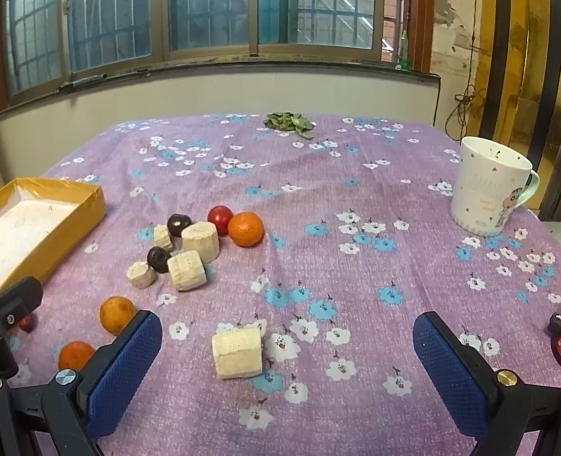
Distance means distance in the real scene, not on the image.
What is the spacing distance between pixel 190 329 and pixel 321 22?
1.523 meters

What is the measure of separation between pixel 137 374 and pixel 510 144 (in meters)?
1.483

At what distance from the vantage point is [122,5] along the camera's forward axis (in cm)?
115.3

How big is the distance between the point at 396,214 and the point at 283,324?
21.1 centimetres

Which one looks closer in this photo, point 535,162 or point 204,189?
point 204,189

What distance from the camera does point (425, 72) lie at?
117.2 centimetres

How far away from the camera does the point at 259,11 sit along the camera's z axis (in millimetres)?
1157

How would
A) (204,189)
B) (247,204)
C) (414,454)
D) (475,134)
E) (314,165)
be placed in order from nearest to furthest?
(414,454) → (247,204) → (204,189) → (314,165) → (475,134)

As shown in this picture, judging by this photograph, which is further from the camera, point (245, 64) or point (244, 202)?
point (245, 64)

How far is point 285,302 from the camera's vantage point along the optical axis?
242 millimetres

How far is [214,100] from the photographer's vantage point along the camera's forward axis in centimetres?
128.1

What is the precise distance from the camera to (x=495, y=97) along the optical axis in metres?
1.051

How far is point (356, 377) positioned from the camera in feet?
0.606

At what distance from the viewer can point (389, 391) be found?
0.564ft

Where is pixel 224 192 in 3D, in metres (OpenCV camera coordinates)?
(-0.073, -0.047, 0.389)

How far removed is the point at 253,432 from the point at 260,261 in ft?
0.527

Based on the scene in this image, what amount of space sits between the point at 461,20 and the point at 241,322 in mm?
1608

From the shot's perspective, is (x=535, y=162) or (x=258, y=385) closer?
(x=258, y=385)

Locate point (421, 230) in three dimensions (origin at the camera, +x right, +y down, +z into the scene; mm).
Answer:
(165, 3, 325)

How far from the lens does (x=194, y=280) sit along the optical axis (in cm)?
24.4

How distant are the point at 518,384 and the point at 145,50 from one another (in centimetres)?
179.0

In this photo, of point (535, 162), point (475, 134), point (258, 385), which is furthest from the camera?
point (475, 134)

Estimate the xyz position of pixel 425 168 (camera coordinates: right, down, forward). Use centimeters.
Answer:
(25.2, -10.2, 47.2)
